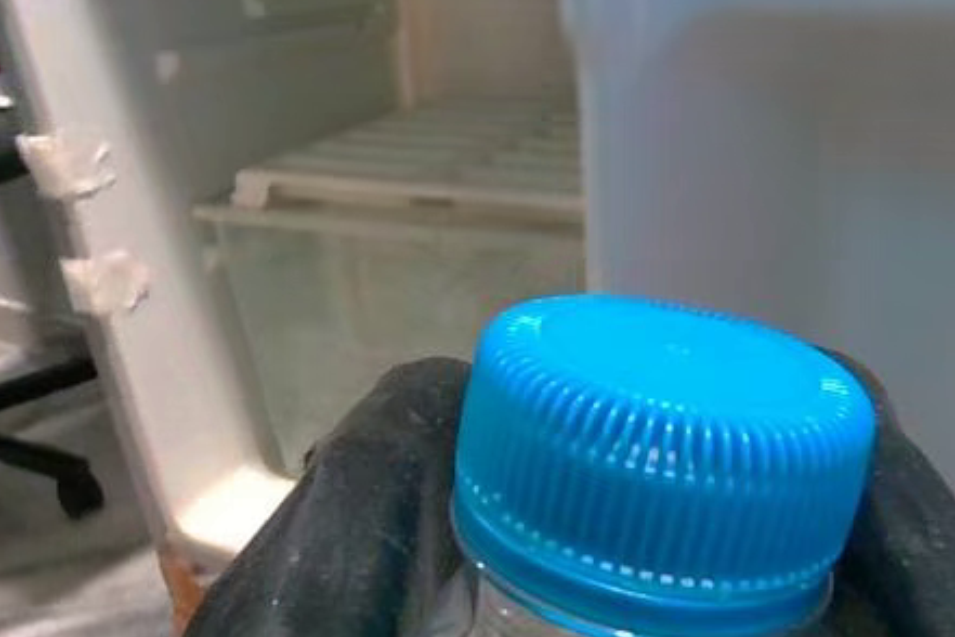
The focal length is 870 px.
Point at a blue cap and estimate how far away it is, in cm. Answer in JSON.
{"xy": [663, 460], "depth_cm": 5.9}
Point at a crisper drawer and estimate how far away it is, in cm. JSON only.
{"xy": [347, 293], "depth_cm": 58.3}
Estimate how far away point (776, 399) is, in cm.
6.3
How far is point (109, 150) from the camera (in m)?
0.550
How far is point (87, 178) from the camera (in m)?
0.542
